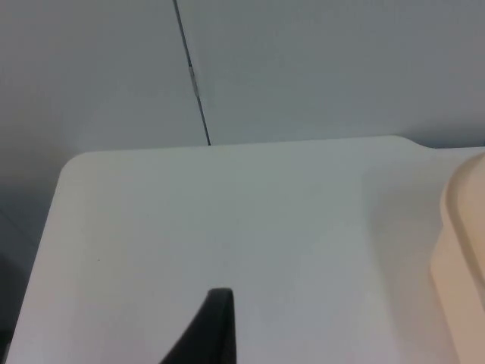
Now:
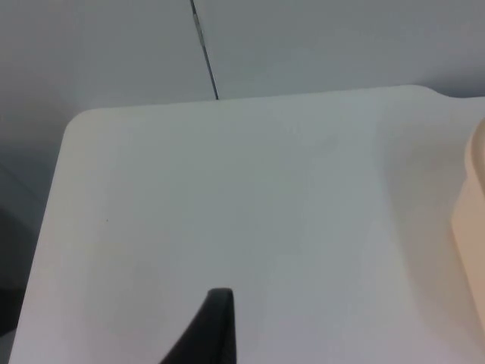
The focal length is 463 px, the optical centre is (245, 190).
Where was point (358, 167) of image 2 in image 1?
[342, 213]
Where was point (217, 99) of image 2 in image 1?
[210, 145]
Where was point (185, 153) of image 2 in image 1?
[177, 196]
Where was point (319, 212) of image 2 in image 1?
[305, 255]
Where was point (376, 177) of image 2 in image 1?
[360, 222]
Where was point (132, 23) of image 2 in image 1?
[132, 74]
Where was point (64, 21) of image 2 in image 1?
[67, 71]
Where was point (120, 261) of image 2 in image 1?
[110, 301]
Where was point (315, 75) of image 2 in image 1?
[302, 125]
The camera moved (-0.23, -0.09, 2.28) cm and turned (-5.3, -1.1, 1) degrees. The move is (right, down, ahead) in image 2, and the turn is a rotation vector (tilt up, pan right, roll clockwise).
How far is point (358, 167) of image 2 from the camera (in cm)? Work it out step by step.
In image 1: (342, 213)
Lens distortion: small
With the camera's turn undone = (342, 213) rotated by (5.3, 1.1, -1) degrees = (351, 168)
Parallax in x = 351 - 358 = -7 px, too small to triangulate
Estimated depth: about 57.6 cm
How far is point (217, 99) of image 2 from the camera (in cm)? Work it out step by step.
In image 1: (210, 145)
Lens distortion: small
With the camera's turn undone = (210, 145) rotated by (5.3, 1.1, -1) degrees = (217, 102)
Parallax in y = 102 - 99 = 3 px, too small to triangulate
Estimated depth: about 65.9 cm
